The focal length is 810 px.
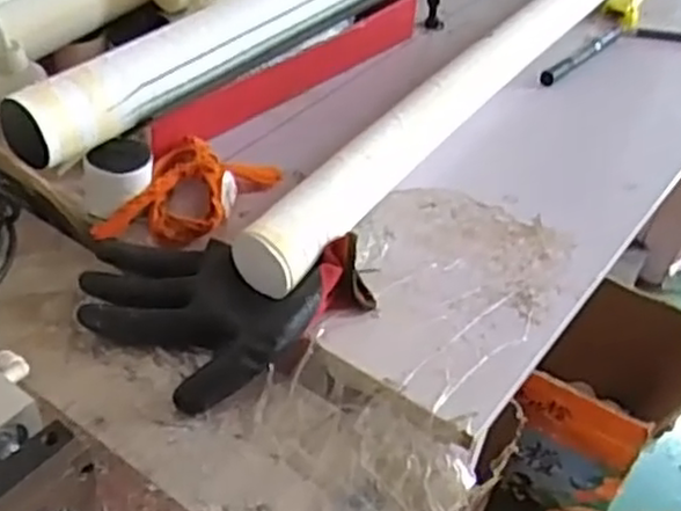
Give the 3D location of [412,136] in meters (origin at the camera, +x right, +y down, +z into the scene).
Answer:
(0.058, -0.095, 0.660)

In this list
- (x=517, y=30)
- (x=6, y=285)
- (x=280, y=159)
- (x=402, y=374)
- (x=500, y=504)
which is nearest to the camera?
(x=402, y=374)

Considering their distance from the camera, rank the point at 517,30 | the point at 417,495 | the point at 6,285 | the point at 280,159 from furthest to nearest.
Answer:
the point at 517,30 > the point at 280,159 > the point at 6,285 > the point at 417,495

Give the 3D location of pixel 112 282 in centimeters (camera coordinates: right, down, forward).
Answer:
(-15.9, 1.9, 56.1)

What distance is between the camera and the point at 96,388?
1.707 feet

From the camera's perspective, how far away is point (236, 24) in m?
0.619

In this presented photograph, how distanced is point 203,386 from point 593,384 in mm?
1057

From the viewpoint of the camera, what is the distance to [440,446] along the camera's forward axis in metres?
0.489

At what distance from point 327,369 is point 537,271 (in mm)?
188

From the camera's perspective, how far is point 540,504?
122.8cm

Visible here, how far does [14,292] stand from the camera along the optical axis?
581mm

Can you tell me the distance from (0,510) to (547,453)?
0.921m

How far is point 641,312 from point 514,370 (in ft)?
2.792

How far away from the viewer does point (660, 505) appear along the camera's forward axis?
1.296 metres

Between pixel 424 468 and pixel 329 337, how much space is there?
0.109m

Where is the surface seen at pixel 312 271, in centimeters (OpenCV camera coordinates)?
(-2.0, 1.1, 55.1)

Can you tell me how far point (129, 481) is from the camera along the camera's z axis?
0.455 meters

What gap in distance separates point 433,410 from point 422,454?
0.029 meters

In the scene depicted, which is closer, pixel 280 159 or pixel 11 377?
pixel 11 377

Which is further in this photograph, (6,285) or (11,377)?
(6,285)

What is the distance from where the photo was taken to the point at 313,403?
0.514 m

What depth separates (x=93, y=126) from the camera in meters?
0.529

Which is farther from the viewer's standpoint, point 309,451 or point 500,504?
point 500,504
